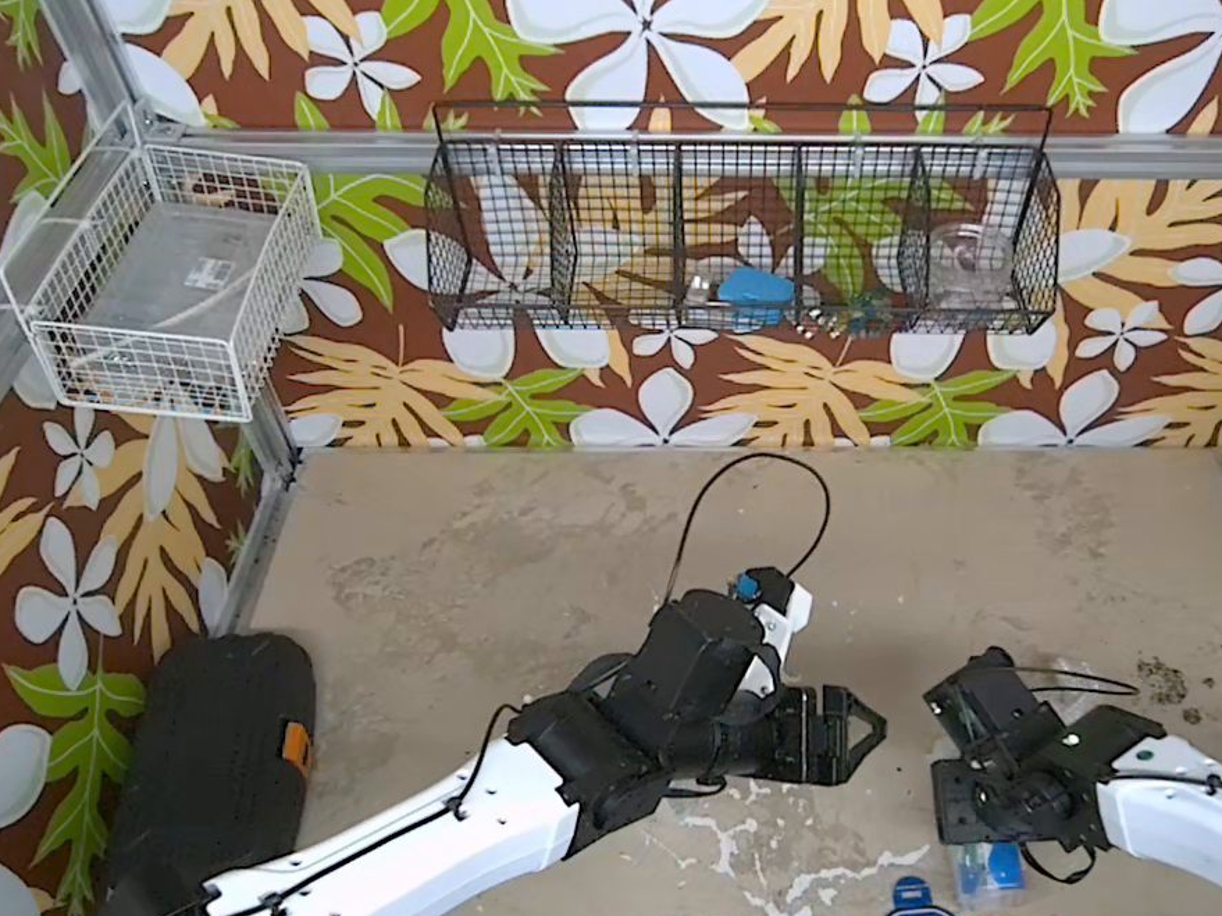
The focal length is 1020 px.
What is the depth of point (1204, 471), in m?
1.23
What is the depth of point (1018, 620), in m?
1.08
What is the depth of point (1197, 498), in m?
1.21
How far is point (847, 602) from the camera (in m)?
1.09
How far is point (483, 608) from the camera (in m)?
1.10
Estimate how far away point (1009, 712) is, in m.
0.70
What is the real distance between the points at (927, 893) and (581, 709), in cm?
44.5
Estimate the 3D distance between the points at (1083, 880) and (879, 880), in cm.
24.5
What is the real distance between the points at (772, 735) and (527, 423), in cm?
68.0
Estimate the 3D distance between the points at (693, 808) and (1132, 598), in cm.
53.3
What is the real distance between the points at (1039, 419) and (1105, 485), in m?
0.11
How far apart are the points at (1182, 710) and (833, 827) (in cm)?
37.6
